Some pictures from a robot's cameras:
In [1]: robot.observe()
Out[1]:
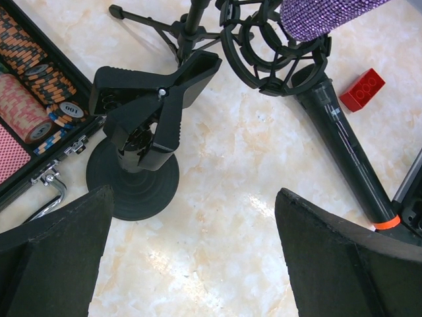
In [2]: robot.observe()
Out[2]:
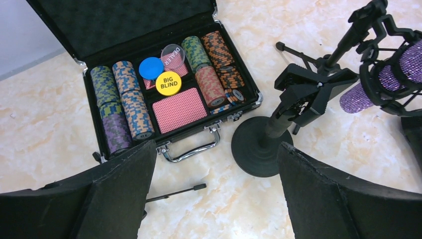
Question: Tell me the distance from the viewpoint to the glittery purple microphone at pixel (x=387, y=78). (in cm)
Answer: Its depth is about 22.3 cm.

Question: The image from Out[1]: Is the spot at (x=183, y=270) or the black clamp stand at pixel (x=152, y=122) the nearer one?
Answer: I'd say the black clamp stand at pixel (x=152, y=122).

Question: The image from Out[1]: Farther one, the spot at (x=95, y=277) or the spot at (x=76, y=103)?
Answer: That would be the spot at (x=76, y=103).

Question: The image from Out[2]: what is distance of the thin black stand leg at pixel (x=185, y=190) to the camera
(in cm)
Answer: That's 35.9 cm.

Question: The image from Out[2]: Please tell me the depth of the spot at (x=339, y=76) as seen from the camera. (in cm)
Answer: Roughly 19.1 cm.

